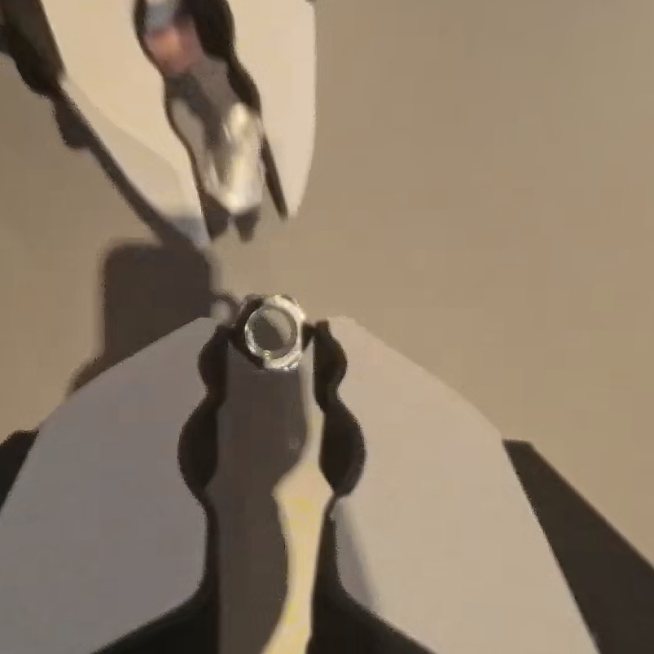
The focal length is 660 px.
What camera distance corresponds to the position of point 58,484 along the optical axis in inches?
3.18

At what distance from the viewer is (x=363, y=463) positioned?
0.089 metres

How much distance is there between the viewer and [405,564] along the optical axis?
0.075m

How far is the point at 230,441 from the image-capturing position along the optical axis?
28.3 centimetres
